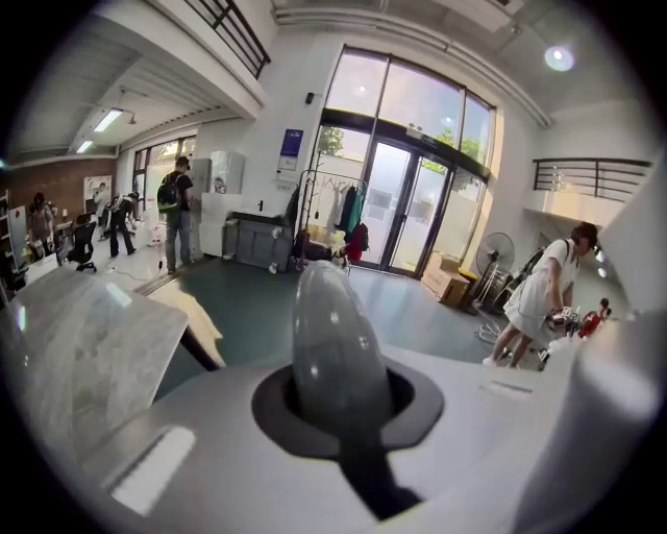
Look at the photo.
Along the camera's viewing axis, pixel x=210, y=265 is 73.6 in out.
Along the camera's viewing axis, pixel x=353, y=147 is 86.5 in out.
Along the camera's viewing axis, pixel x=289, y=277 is 80.7 in out.
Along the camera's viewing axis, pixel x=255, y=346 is 39.6 in out.
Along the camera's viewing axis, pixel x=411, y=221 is 103.5 in out.
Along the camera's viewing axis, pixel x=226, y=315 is 47.1 in out.
